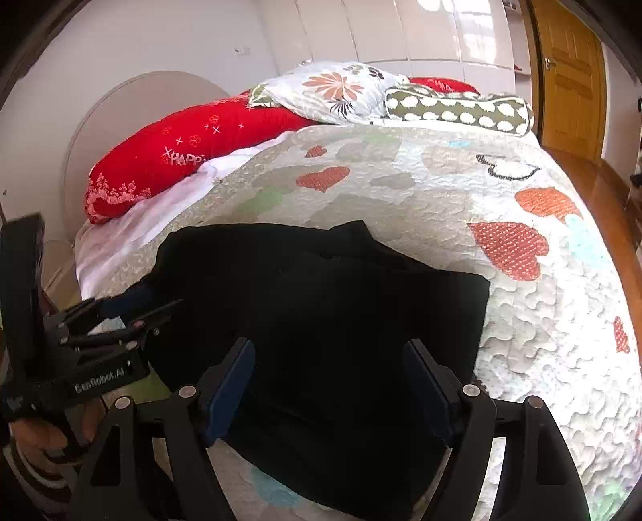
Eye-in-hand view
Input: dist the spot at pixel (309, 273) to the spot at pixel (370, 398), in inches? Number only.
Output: 4.1
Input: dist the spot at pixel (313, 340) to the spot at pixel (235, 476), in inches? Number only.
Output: 4.6
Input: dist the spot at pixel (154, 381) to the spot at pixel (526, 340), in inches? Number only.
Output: 13.0
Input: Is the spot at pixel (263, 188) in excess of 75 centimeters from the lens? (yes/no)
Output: No.
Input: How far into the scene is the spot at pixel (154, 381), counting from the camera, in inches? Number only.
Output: 7.2
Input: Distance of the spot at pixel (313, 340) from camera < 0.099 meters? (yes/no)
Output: No.
